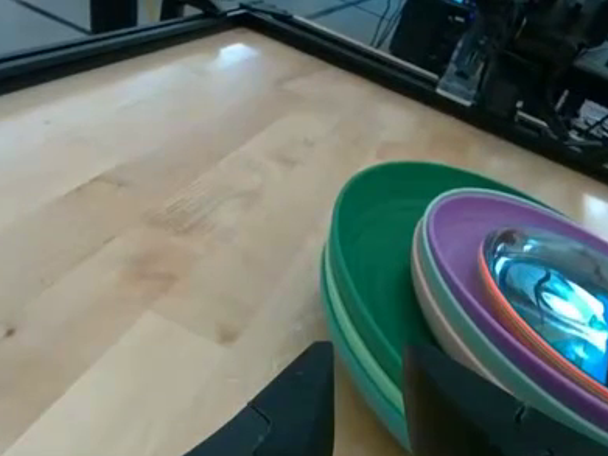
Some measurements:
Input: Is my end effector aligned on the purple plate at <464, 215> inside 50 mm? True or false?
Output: False.
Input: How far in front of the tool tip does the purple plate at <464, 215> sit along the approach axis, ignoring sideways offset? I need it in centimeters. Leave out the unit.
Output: 21.3
